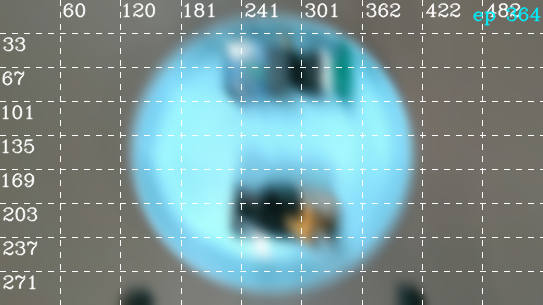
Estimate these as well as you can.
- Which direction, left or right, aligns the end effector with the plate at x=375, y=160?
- Right
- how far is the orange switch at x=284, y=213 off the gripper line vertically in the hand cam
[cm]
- Up: 1.0 cm
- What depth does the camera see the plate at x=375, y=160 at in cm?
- About 28.8 cm
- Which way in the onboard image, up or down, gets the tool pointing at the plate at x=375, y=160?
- Up
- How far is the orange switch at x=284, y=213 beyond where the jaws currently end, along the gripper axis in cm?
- About 9.2 cm
